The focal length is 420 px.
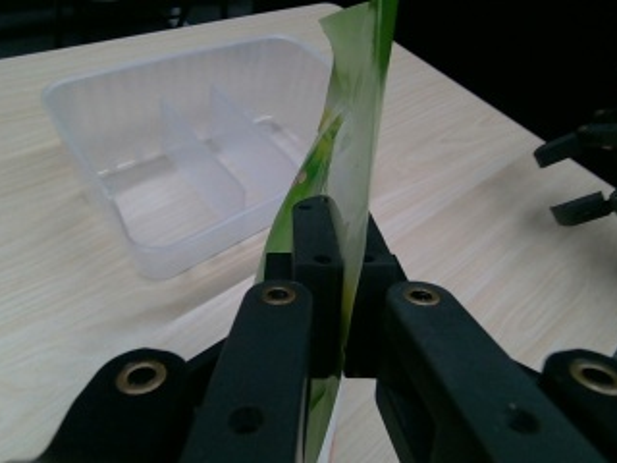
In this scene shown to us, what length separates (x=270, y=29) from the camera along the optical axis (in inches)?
23.55

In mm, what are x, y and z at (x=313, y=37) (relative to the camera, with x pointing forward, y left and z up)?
(607, -6, 282)

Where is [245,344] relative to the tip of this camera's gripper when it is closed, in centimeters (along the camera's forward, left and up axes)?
(-5.1, 1.6, -1.0)

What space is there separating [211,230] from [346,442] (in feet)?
0.538

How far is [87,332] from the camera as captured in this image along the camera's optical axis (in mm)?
274

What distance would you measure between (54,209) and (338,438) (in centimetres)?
27.7

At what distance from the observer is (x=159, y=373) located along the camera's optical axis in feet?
0.197

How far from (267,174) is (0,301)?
0.710ft

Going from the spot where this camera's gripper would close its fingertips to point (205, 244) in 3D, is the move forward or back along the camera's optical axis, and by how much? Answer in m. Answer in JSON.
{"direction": "forward", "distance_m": 0.185}

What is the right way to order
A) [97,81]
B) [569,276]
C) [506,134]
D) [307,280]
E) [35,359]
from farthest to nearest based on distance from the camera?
[506,134] > [569,276] > [97,81] > [35,359] > [307,280]

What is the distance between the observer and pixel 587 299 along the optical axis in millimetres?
392

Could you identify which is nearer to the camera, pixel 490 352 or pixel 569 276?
pixel 490 352

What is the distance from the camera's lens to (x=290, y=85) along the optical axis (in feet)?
1.379

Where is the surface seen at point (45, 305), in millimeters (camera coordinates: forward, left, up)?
(280, 181, -51)

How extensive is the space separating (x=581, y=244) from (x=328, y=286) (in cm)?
45.2

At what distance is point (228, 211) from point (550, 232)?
13.18 inches

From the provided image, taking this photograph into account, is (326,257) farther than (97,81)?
No

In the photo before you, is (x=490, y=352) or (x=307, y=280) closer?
(x=490, y=352)

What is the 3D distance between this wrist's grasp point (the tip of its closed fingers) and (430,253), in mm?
291

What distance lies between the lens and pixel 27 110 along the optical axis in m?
0.395

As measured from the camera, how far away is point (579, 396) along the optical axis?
0.056m

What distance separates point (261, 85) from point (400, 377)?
0.391m

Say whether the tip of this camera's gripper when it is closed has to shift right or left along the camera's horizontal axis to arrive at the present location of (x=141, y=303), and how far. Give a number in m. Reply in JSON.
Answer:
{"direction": "left", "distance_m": 0.126}

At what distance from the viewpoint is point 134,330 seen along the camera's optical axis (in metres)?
0.282

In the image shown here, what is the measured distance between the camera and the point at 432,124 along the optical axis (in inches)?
20.70

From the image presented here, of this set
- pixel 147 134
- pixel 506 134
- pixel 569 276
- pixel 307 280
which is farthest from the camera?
pixel 506 134

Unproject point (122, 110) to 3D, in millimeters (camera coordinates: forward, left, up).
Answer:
(338, 153, 99)
